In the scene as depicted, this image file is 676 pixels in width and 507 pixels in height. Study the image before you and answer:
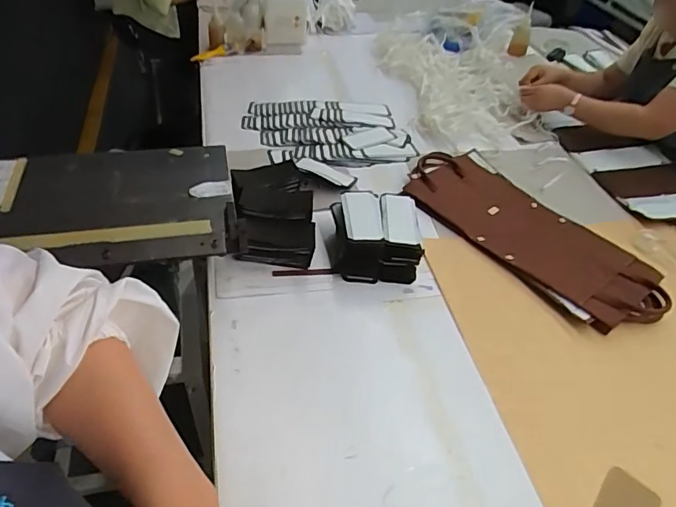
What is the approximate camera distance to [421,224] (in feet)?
3.497

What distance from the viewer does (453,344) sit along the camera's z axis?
848 millimetres

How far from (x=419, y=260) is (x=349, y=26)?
1095mm

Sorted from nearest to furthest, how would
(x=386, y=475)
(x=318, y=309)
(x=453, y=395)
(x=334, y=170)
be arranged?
(x=386, y=475)
(x=453, y=395)
(x=318, y=309)
(x=334, y=170)

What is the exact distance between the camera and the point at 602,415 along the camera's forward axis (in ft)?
2.615

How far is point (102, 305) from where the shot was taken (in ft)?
1.092

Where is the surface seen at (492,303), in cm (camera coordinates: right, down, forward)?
(29.2, 9.6, 92.7)

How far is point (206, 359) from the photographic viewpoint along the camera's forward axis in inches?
31.97

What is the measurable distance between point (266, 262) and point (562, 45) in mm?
1507

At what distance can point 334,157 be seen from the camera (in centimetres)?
121.4

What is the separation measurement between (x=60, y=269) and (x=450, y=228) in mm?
858

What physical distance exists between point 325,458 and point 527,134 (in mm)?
1060

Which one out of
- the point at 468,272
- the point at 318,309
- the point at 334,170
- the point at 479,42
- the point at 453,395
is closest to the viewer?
the point at 453,395

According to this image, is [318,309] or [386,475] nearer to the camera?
[386,475]

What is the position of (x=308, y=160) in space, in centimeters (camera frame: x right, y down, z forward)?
(-7.5, -23.0, 118.3)

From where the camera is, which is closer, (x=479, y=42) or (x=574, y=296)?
(x=574, y=296)

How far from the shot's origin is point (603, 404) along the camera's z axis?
31.91 inches

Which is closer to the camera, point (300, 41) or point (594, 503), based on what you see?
point (594, 503)

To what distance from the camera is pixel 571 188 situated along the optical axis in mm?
1198

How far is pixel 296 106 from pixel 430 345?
0.798 meters

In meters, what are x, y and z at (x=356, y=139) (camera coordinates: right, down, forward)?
(0.047, -0.304, 1.282)

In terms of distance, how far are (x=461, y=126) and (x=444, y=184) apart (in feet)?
0.863

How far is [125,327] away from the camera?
1.213 feet
